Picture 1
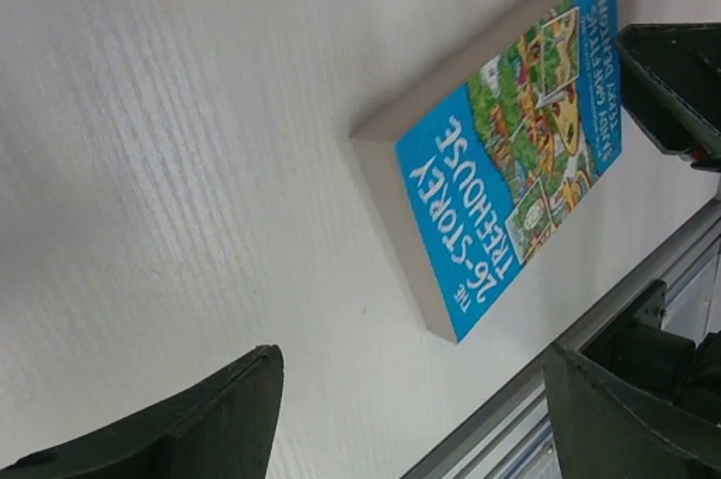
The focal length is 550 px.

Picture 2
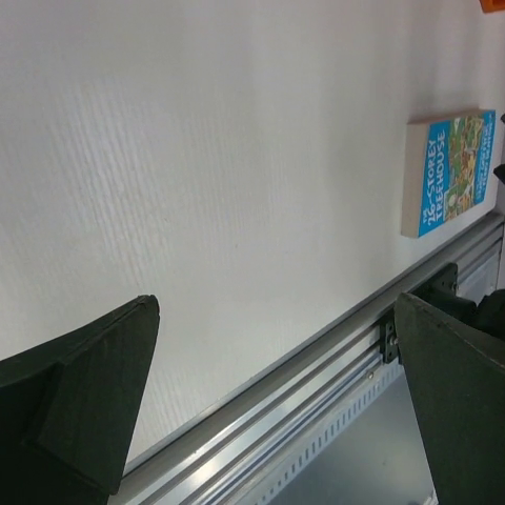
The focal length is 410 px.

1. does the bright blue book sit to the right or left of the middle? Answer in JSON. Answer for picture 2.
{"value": "right"}
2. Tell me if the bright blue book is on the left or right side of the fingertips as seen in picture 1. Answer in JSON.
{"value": "right"}
